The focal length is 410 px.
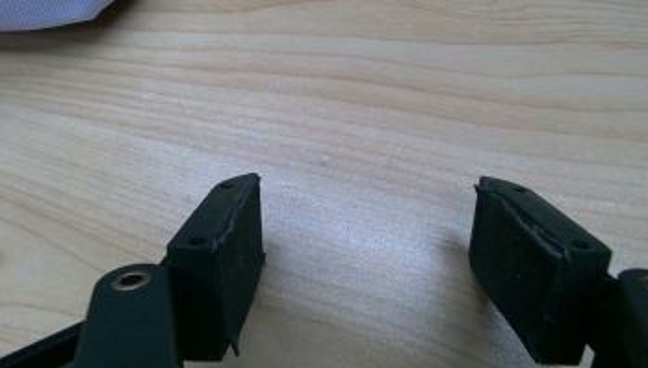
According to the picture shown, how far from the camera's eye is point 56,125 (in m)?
0.131

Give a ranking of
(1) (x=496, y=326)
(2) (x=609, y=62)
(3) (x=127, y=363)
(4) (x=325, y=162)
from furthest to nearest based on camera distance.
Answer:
1. (2) (x=609, y=62)
2. (4) (x=325, y=162)
3. (1) (x=496, y=326)
4. (3) (x=127, y=363)

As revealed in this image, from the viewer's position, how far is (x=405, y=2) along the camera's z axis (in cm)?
16.0

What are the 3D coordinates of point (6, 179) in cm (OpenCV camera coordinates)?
(-9.4, -0.1, 12.1)

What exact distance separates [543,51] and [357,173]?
0.286 feet

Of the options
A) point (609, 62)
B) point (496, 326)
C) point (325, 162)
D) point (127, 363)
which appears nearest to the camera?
point (127, 363)

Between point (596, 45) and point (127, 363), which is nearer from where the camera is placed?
point (127, 363)

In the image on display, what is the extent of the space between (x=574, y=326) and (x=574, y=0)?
0.484ft

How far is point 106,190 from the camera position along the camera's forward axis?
4.66 inches

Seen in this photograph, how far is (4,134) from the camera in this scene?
0.129 meters

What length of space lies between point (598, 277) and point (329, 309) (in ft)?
0.192

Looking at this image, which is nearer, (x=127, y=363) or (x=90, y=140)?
(x=127, y=363)

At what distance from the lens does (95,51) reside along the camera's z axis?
0.488ft

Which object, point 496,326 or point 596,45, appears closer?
point 496,326

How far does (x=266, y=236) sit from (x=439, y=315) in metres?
0.049

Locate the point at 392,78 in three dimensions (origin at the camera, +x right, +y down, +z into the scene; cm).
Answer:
(2.4, -3.6, 13.9)

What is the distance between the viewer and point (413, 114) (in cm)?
13.1

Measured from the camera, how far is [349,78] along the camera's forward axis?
0.458 feet

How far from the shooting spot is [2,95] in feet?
0.453

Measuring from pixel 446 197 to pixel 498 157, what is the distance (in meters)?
0.023

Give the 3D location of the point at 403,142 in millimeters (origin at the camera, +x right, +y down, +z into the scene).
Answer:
(25, -13, 125)

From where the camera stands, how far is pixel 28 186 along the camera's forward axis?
0.392 feet
